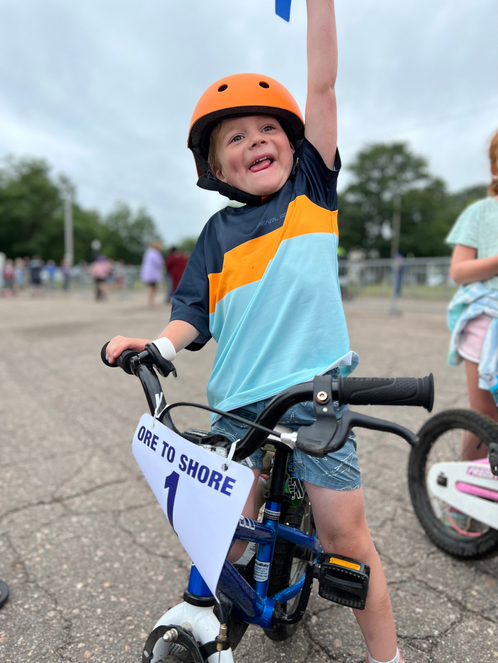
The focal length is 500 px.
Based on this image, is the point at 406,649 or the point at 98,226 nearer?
the point at 406,649

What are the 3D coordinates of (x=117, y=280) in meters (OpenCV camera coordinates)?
(-6.51, -2.52, 24.52)

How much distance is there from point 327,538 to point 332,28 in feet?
5.04

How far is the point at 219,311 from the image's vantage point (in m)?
1.64

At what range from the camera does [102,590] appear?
7.25 feet

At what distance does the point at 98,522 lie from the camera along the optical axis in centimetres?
275

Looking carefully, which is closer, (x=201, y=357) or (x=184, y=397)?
(x=184, y=397)

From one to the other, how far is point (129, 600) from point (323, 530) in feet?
3.79

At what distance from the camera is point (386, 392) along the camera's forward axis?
104 centimetres

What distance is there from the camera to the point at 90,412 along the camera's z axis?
15.5 feet

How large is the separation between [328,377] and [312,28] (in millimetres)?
1115

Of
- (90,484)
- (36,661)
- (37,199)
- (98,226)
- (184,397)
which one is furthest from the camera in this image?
(98,226)

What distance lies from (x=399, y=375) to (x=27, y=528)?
4.38 metres

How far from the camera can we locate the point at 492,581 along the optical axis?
2.23 meters

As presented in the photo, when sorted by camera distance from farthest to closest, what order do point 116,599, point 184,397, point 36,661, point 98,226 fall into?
point 98,226
point 184,397
point 116,599
point 36,661

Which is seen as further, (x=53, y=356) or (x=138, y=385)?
(x=53, y=356)

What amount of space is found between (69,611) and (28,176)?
5942 centimetres

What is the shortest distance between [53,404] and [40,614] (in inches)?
124

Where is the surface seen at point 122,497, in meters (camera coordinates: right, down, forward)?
(-0.78, 1.02, 3.04)

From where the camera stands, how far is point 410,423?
425 cm

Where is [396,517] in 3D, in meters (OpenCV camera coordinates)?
(0.82, 1.04, 2.78)

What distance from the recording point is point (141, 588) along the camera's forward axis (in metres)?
2.23

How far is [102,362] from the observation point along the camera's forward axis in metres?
6.75
